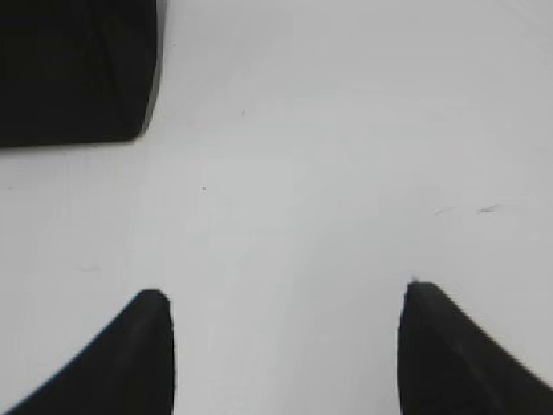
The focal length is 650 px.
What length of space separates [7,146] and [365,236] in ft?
0.761

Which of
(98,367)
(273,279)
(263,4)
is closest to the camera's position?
(98,367)

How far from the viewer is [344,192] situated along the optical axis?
14.99 inches

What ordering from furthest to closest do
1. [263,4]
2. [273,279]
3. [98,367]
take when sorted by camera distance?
[263,4], [273,279], [98,367]

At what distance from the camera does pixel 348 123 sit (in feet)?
1.350

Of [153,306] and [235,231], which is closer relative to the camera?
[153,306]

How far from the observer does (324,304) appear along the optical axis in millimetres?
341

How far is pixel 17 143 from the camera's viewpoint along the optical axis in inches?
16.34

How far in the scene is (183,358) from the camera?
0.330 meters

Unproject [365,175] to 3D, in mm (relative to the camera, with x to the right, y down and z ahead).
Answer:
(53, -19, 387)

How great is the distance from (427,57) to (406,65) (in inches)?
0.65

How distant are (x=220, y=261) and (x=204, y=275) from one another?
1.1 centimetres

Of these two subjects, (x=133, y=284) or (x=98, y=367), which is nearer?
(x=98, y=367)

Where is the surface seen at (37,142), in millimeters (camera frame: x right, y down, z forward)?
(-149, -41, 414)

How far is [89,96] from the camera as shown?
38.9cm

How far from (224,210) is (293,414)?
0.125m

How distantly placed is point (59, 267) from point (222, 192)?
99 mm

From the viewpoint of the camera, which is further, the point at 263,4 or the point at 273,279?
the point at 263,4

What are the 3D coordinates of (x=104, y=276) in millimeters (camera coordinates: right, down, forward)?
(-94, 38, 360)

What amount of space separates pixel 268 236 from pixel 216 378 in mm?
85

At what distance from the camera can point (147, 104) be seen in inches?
16.59

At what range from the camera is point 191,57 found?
45.5 centimetres

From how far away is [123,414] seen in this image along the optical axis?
8.8 cm
